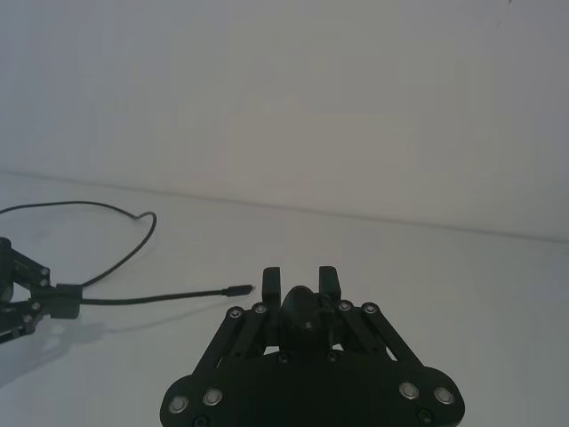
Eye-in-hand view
less depth (the spot at (292,233) vs the spot at (427,336)):
The spot at (427,336).
Distance (the spot at (176,374), the spot at (427,336)):
10.3 inches.
the spot at (510,52) depth (from camera):
18.2 inches.
